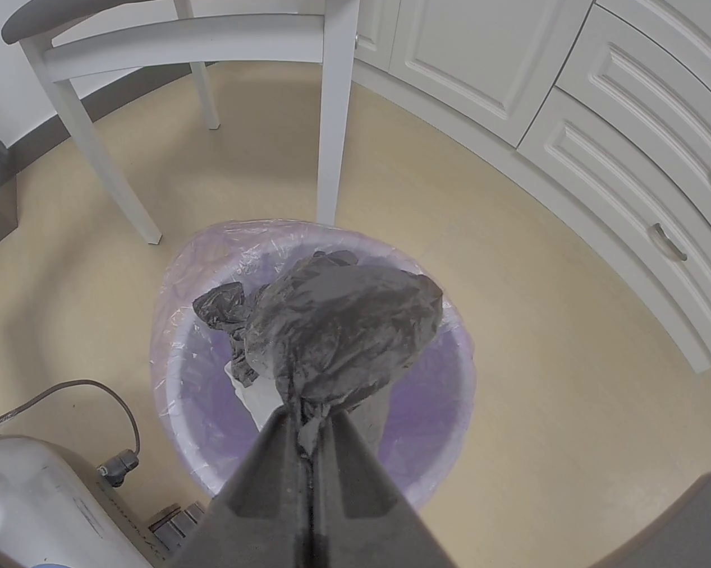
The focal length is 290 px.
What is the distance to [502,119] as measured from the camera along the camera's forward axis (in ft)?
1.940

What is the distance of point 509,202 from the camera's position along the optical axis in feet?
2.147

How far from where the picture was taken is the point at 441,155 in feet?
2.275

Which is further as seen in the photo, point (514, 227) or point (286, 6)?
point (286, 6)

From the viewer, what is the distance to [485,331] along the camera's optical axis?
50.3cm

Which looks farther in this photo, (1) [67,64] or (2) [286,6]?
(2) [286,6]

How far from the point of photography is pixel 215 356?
222 mm

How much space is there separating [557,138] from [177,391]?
30.32 inches

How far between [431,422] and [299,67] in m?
1.078

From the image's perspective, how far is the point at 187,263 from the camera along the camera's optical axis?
23.0 centimetres

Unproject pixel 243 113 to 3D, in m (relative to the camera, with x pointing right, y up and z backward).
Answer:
(-0.296, 0.469, -0.679)

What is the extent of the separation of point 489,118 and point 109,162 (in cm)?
77.7

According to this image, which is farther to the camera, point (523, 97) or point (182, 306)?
point (523, 97)

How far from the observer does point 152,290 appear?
0.441 m

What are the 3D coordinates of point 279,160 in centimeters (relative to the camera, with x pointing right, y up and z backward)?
(-16.9, 28.3, -61.1)

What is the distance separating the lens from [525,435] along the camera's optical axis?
0.435 m

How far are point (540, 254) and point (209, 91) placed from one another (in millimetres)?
854

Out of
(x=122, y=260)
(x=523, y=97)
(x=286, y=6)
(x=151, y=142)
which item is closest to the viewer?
(x=122, y=260)

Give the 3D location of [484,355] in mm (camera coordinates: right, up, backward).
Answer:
(220, -122, -485)

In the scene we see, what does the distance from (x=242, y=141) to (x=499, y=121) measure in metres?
0.623

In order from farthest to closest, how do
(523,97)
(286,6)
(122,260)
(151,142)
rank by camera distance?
(286,6)
(151,142)
(523,97)
(122,260)

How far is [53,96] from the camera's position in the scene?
0.584 ft

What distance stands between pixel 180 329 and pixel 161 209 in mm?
460
